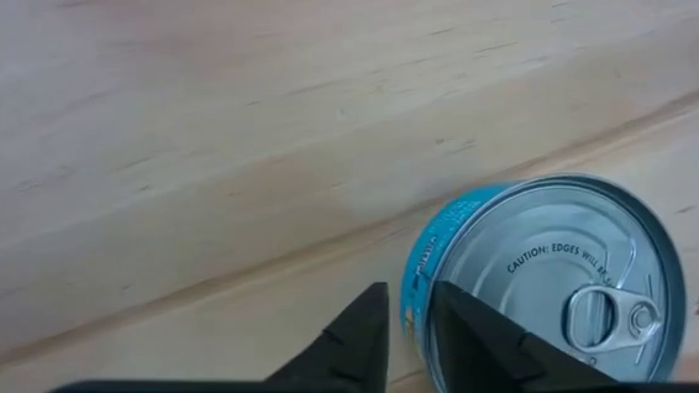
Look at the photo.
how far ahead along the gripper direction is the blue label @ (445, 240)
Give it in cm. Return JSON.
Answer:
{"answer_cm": 0.9}
